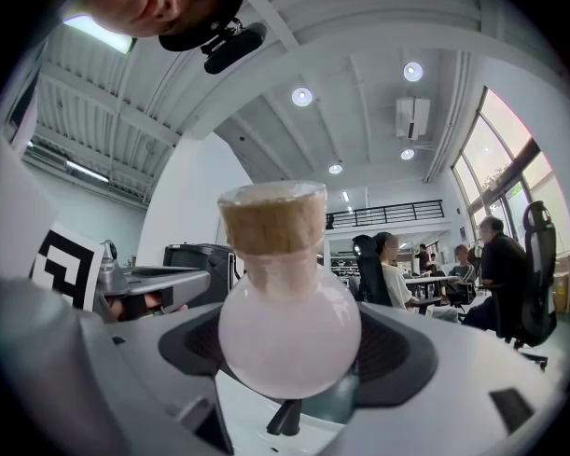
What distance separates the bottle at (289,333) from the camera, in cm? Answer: 4.9 cm
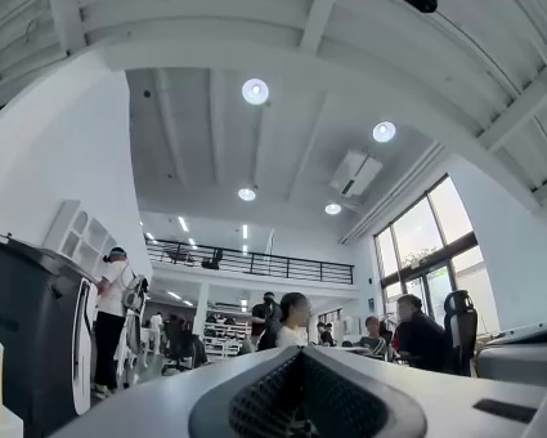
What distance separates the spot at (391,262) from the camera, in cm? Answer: 522.8 cm
